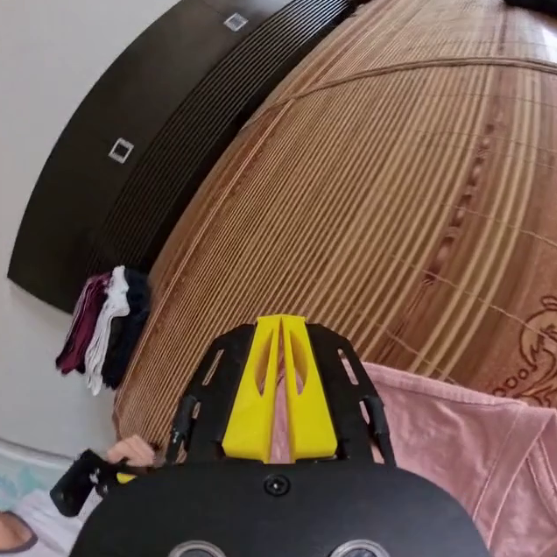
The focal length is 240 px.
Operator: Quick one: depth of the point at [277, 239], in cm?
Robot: 34.5 centimetres
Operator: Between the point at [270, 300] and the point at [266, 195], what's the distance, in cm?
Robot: 19.9 centimetres
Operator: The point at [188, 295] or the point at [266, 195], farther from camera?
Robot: the point at [188, 295]
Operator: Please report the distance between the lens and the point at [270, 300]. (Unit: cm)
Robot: 30.6 centimetres
